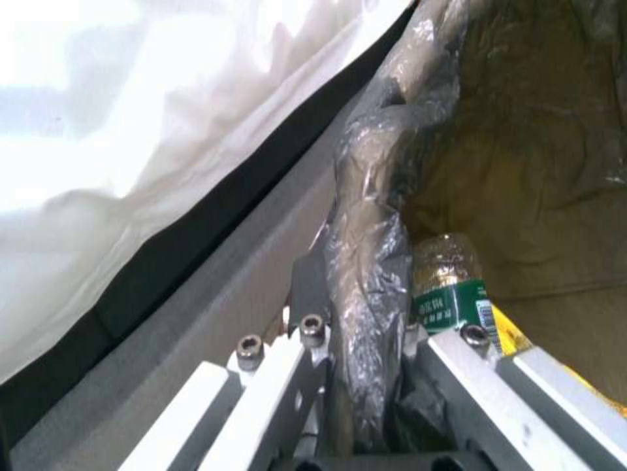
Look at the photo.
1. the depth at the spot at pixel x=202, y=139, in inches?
10.5 inches
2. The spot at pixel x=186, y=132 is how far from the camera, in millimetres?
248 millimetres
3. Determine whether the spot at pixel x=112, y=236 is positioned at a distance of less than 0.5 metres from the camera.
yep
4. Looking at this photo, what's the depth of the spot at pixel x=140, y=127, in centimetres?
21.8 centimetres
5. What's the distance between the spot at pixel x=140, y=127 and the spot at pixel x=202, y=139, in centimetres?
5.5 centimetres
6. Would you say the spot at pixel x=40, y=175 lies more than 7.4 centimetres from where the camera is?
yep
